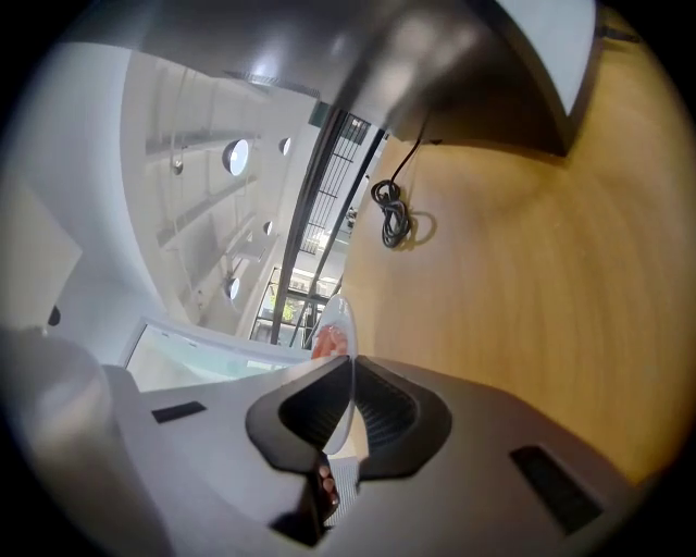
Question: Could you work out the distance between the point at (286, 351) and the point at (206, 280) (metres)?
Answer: about 3.602 metres

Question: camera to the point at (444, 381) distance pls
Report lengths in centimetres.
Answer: about 6.3 centimetres

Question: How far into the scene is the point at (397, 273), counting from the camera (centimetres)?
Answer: about 26.0 centimetres

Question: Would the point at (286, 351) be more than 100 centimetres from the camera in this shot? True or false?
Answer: true

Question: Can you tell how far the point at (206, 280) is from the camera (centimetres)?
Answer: about 333.1 centimetres

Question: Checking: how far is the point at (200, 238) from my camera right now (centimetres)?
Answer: about 287.0 centimetres

